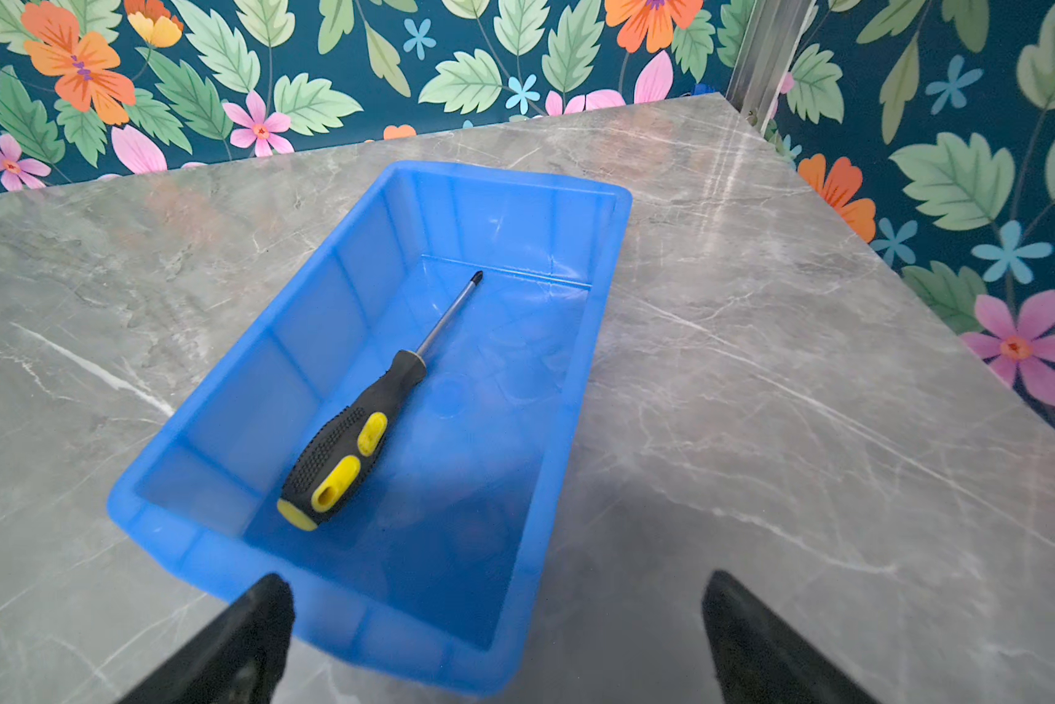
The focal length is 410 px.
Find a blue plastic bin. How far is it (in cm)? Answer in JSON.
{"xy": [413, 578], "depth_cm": 16.1}
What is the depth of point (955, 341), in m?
0.209
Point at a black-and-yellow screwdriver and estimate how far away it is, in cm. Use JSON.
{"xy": [339, 457], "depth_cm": 17.0}
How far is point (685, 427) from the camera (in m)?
0.191
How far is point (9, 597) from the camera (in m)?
0.172
